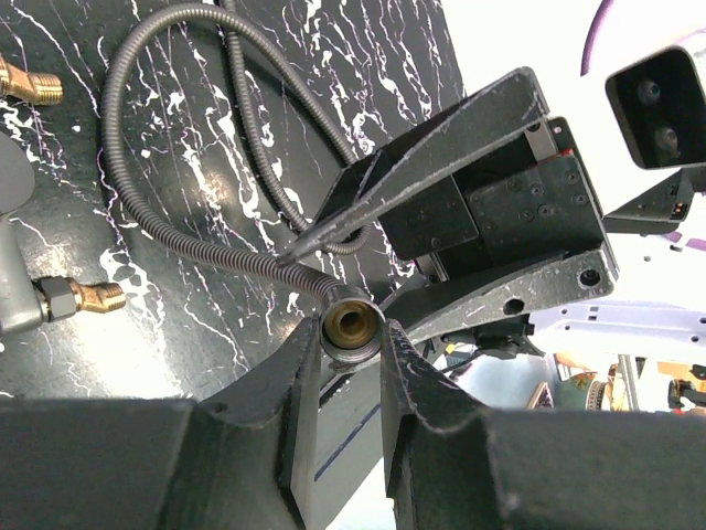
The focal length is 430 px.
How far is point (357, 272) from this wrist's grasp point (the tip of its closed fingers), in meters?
0.36

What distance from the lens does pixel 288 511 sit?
0.244 ft

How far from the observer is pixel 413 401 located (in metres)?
0.08

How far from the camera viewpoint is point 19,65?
28.7 cm

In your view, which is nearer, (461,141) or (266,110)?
(461,141)

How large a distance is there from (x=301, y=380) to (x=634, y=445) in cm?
6.7

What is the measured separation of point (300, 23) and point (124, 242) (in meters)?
0.29

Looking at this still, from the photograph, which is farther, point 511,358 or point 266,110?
point 511,358

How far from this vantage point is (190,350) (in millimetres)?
369

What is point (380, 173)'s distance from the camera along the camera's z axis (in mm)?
199

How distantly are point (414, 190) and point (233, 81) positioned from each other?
0.958 ft

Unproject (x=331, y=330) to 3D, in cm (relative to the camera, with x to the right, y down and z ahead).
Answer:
(-0.8, 2.1, 14.5)

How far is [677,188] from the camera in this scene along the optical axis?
0.22 metres

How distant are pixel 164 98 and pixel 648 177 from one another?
346 mm

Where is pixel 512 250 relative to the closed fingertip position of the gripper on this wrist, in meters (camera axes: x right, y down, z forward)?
(0.076, -0.028, 0.053)

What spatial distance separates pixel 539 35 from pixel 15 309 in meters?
0.71

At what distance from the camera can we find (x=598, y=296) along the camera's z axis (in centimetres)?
18.0

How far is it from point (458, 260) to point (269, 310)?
246 mm

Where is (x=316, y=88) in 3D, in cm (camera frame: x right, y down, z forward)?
(-4.2, -19.5, 46.4)

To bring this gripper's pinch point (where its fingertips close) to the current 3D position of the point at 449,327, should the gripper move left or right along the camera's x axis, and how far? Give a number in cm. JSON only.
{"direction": "right", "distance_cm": 4.3}

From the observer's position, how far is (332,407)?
478 millimetres

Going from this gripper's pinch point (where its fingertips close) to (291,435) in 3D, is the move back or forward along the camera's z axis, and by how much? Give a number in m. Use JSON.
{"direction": "back", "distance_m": 0.079}

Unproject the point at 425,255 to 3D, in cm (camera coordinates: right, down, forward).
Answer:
(3.8, -0.7, 23.1)

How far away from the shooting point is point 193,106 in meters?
0.37

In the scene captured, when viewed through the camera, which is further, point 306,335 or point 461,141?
point 461,141

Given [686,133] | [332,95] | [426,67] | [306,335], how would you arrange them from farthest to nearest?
1. [426,67]
2. [332,95]
3. [686,133]
4. [306,335]

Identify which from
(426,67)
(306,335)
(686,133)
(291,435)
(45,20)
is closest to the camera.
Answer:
(291,435)
